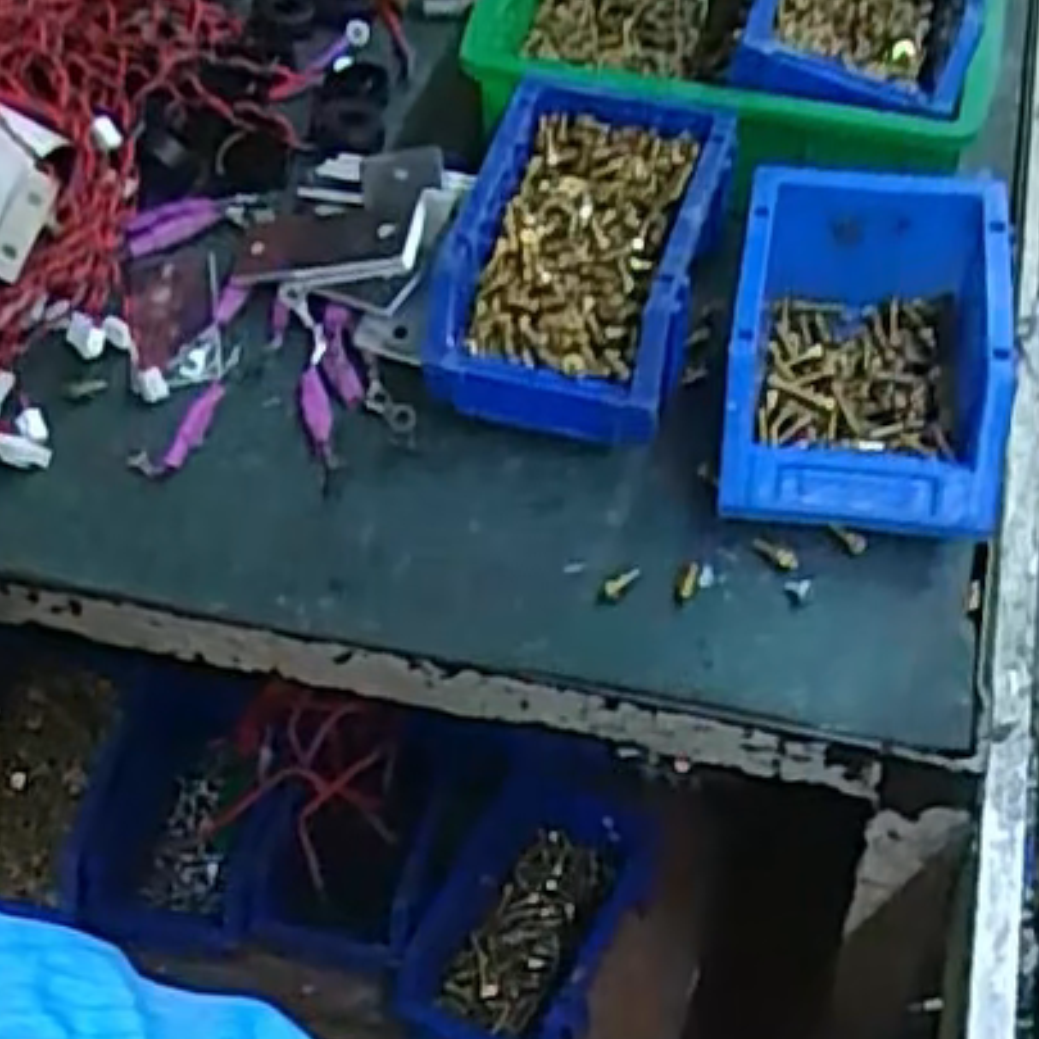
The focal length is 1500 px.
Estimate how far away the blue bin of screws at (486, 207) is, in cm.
68.2
